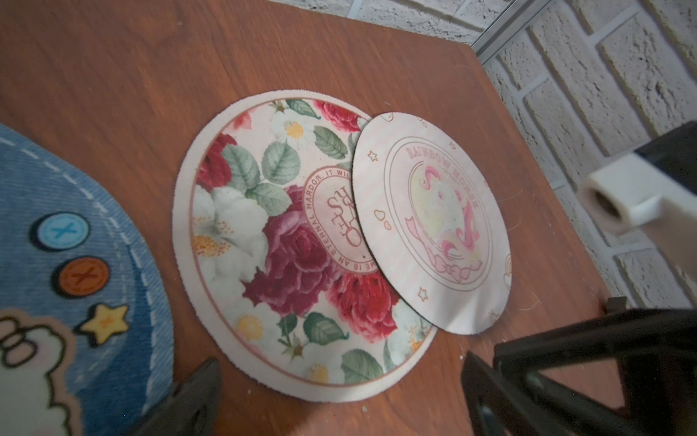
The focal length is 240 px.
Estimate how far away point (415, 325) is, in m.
0.155
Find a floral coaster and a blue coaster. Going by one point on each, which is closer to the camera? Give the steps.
Floral coaster: at (301, 311), depth ≈ 12.3 cm
Blue coaster: at (85, 317), depth ≈ 8.4 cm
Depths: 8.4 < 12.3
Closer: blue coaster
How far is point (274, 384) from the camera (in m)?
0.106
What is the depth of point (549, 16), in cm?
37.0
